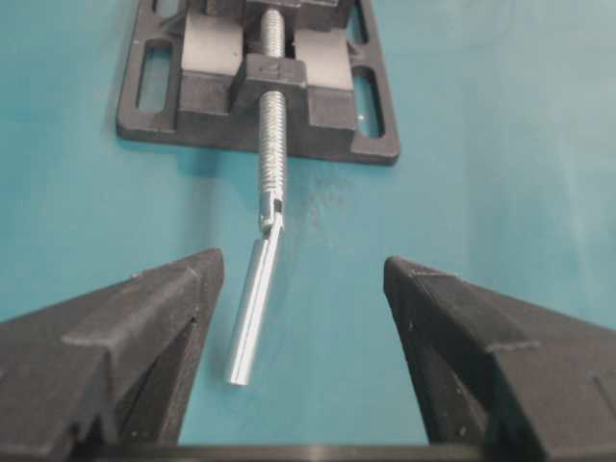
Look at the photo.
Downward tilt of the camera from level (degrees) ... 52°
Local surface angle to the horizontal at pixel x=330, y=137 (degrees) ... 89°
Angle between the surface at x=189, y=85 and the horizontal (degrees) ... 6°
